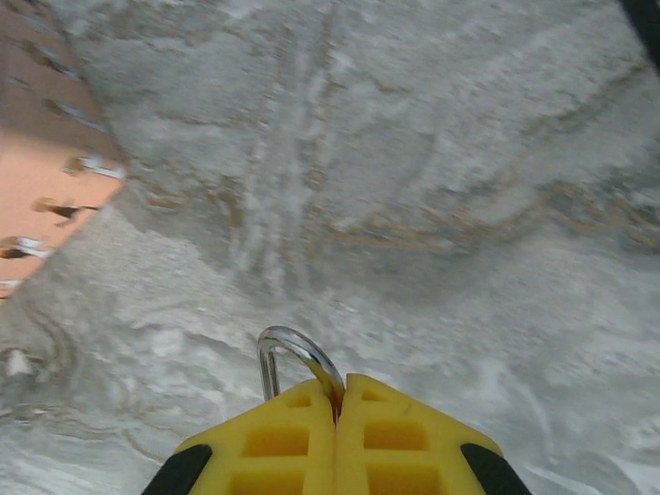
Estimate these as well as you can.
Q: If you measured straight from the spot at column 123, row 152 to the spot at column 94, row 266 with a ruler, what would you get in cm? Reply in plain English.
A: Straight-line distance, the spot at column 123, row 152 to the spot at column 94, row 266: 7.4 cm.
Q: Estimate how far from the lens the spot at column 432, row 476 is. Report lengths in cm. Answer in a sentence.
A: Relative to the camera, the spot at column 432, row 476 sits at a depth of 5.9 cm.
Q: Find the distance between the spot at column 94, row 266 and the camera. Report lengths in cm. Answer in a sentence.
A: The camera sees the spot at column 94, row 266 at a depth of 25.2 cm.
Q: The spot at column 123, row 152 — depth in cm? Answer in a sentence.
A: The spot at column 123, row 152 appears at a camera distance of 25.0 cm.
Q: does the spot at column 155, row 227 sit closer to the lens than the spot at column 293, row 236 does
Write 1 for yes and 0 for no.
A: 0
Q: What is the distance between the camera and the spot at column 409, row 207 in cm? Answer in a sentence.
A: The distance from the camera to the spot at column 409, row 207 is 18.0 cm.
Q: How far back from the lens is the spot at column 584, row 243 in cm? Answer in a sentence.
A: The distance from the camera to the spot at column 584, row 243 comes out to 15.2 cm.
